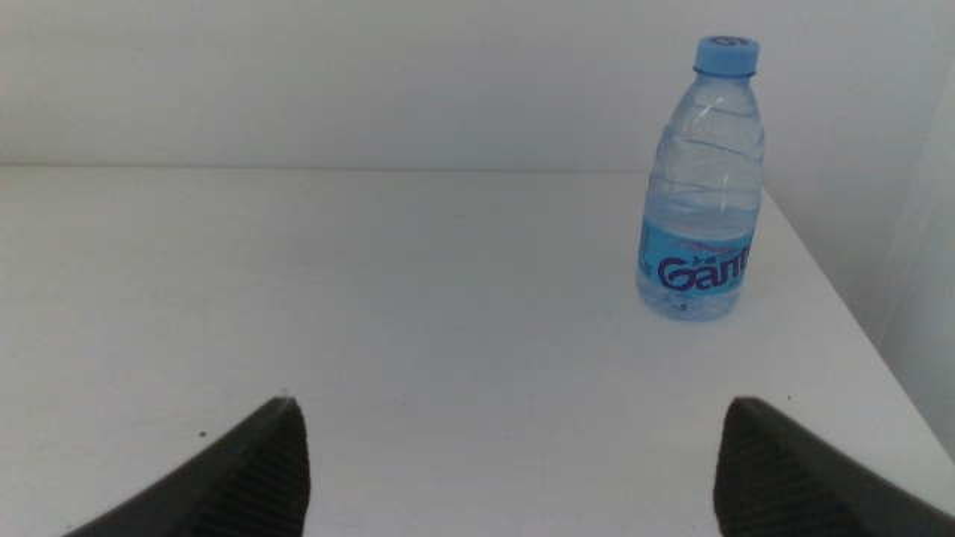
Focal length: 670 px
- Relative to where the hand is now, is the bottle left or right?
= right
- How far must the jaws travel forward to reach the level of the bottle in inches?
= 11.1
